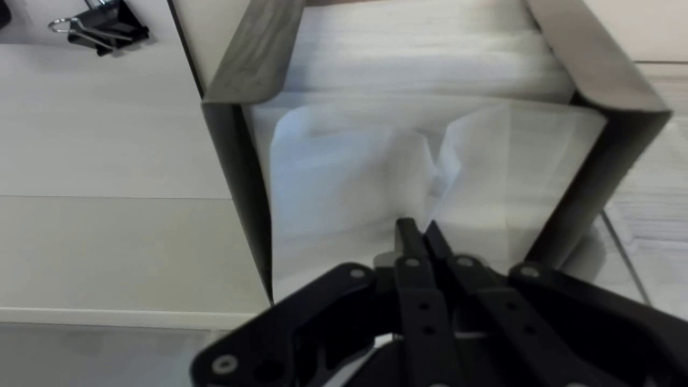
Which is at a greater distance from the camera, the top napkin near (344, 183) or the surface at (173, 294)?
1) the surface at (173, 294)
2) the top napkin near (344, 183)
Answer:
1
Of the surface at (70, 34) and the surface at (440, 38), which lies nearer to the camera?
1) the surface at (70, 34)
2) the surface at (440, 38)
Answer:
2
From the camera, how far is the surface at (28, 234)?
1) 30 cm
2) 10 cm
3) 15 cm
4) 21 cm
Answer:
1
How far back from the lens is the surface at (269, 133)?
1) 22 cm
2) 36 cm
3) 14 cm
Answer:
3
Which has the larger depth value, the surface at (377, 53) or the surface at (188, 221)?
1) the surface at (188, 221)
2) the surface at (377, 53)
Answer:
1
